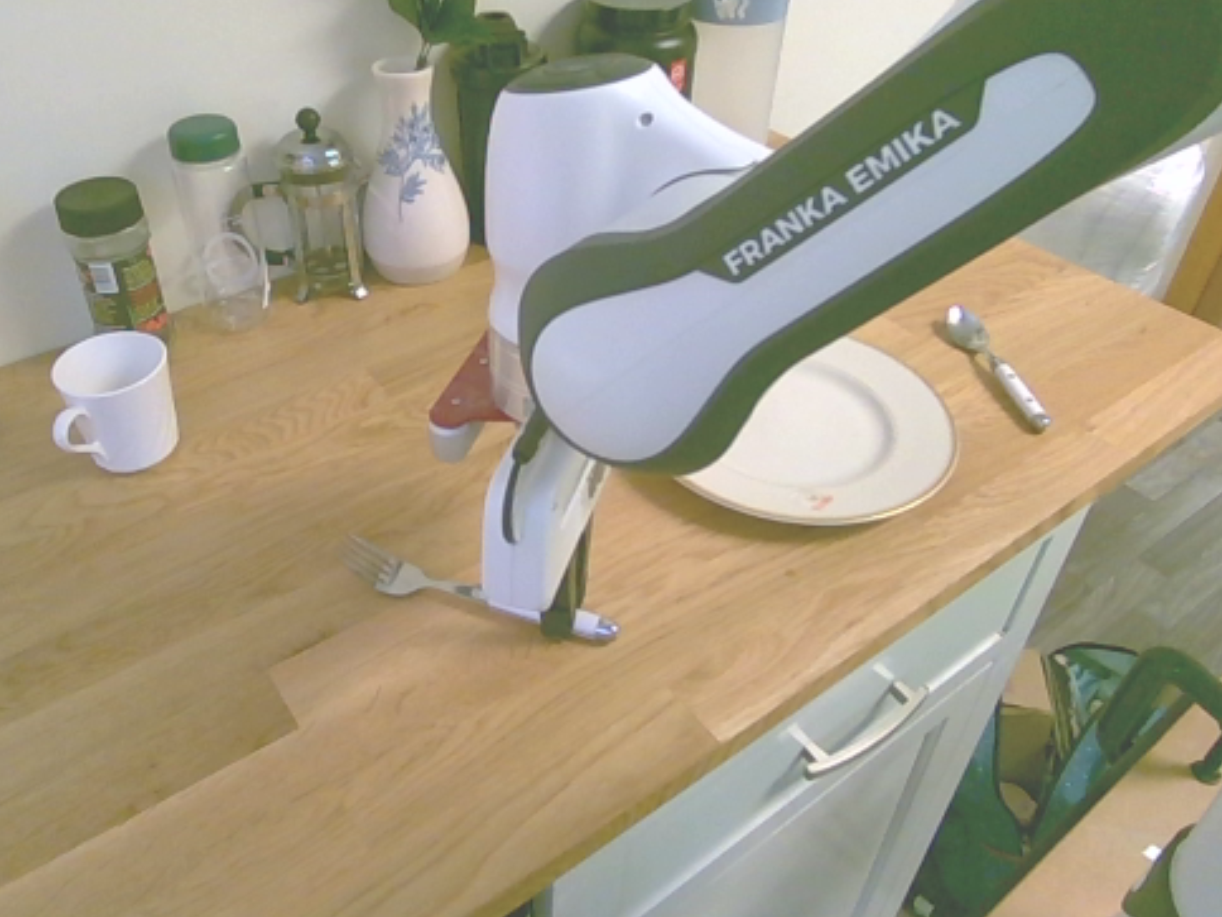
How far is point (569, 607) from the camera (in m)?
0.615
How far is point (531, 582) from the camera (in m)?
0.490
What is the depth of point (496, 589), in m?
0.501
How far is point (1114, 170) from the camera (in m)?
0.273
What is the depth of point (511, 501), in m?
0.464
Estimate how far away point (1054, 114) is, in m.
0.270
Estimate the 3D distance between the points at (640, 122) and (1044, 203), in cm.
18.5
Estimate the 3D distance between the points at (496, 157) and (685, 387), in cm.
16.7
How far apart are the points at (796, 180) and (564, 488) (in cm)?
22.6
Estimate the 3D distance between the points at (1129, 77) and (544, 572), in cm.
32.0
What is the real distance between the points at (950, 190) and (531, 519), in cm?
25.2
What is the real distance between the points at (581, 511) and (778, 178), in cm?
27.2
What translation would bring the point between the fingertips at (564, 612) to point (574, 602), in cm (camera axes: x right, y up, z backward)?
0.4, 1.2, 2.7
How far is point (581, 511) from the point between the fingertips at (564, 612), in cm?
12.0
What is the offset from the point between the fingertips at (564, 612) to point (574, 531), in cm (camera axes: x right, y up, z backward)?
-0.1, 6.7, 10.2
